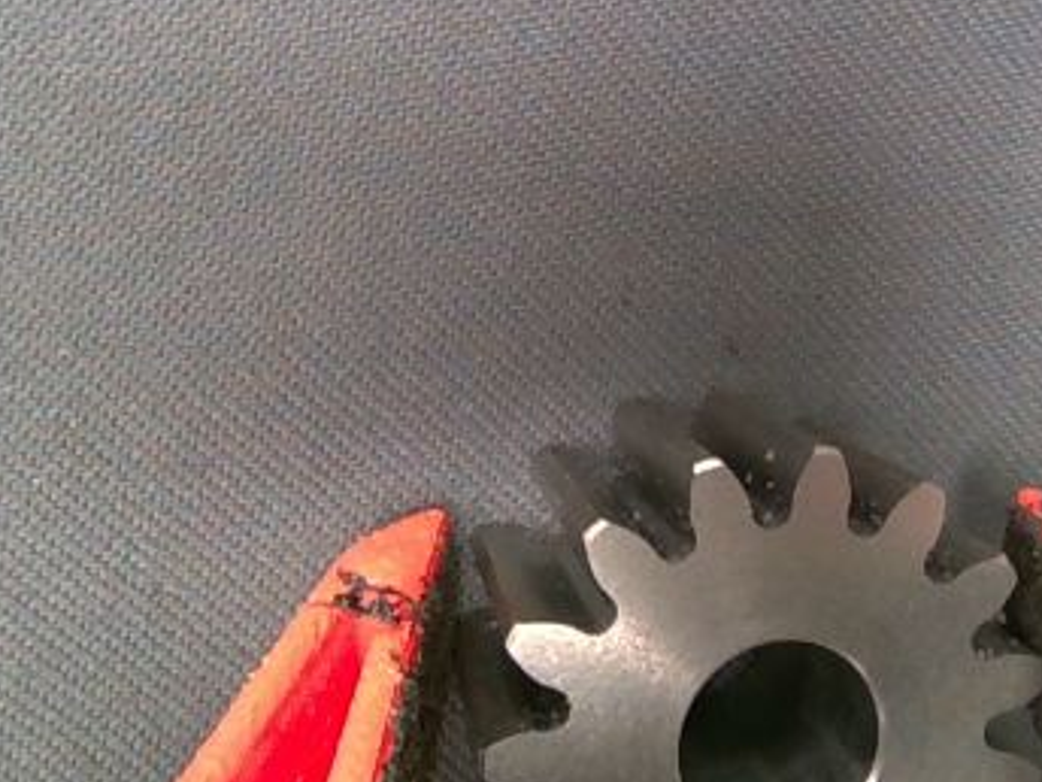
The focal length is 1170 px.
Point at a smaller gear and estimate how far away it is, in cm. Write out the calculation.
Position in the image: (761, 735)
Opposite edges: (467, 692), (1034, 692)
Apparent span = 1034 − 467 = 567 px
True span ≈ 4.1 cm
Distance = focal length × true span / apparent span = 1170 × 4.1 / 567 = 8.5 cm
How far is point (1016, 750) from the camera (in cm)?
8.7
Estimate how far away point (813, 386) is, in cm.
10.6
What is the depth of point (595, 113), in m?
0.102
